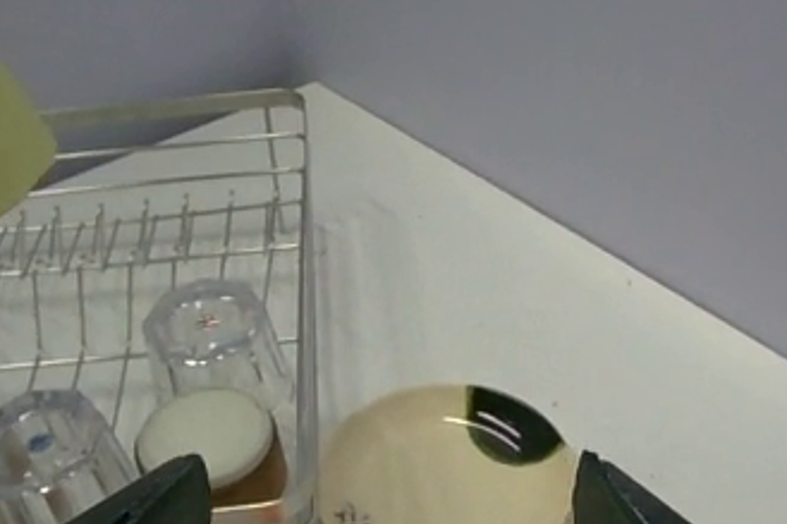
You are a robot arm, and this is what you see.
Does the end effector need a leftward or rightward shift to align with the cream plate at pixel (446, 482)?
Right, as far as I can tell.
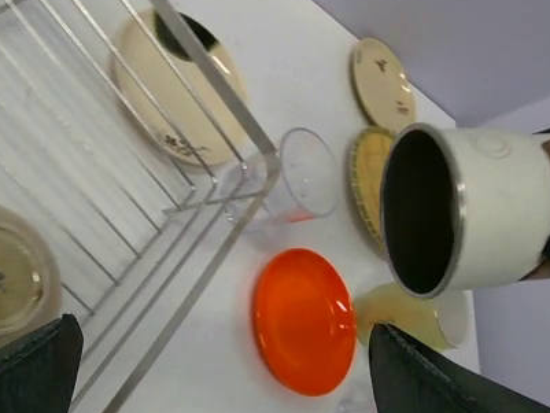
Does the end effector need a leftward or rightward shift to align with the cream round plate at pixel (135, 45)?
Left, as far as I can tell.
